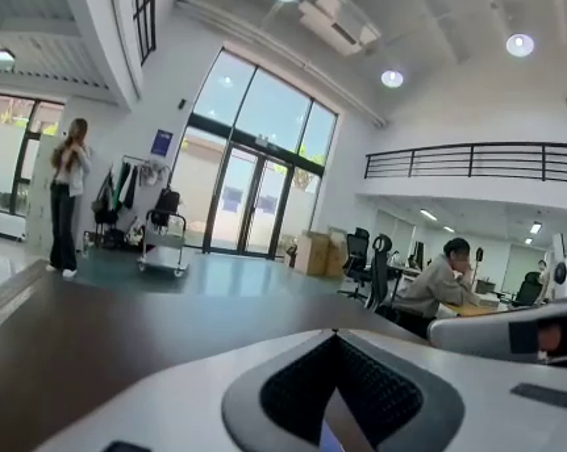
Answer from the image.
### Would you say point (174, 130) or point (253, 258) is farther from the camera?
point (253, 258)

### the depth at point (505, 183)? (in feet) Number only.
7.6

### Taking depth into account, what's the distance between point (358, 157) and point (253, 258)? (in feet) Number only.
13.8

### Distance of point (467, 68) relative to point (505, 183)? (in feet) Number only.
11.5

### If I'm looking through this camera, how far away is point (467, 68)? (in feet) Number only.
9.8

